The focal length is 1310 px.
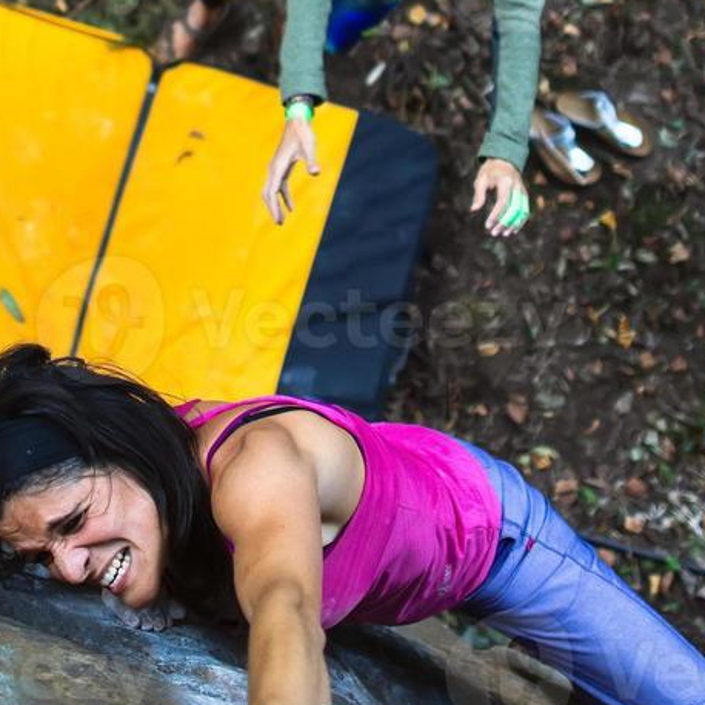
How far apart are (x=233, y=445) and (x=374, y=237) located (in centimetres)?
186

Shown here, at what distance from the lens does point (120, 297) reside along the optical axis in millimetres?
3766

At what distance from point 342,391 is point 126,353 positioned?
624mm

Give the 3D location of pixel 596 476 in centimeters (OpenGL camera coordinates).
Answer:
(75, -39, -413)

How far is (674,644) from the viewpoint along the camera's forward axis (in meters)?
2.89

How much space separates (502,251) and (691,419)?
797mm

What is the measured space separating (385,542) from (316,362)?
4.55 feet

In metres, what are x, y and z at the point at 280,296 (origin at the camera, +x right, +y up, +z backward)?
(-0.21, 0.16, -3.78)

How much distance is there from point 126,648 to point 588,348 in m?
2.34

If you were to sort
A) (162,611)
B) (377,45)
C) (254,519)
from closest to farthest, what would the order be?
(254,519) → (162,611) → (377,45)

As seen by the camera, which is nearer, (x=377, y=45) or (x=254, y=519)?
(x=254, y=519)

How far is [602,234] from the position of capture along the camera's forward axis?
14.4 ft

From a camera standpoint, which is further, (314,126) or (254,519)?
(314,126)

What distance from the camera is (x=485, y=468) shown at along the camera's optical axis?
9.10 feet

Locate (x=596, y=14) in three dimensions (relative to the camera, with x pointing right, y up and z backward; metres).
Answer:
(0.85, 1.18, -4.68)

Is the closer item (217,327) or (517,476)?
(517,476)

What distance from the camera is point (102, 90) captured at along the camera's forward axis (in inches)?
155

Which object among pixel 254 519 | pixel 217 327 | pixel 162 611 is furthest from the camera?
pixel 217 327

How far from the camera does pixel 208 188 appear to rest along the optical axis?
3.83 m

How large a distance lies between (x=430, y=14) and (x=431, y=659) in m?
2.42

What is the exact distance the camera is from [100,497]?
77.4 inches

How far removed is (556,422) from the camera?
4186 millimetres

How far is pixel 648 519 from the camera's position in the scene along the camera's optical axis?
410cm
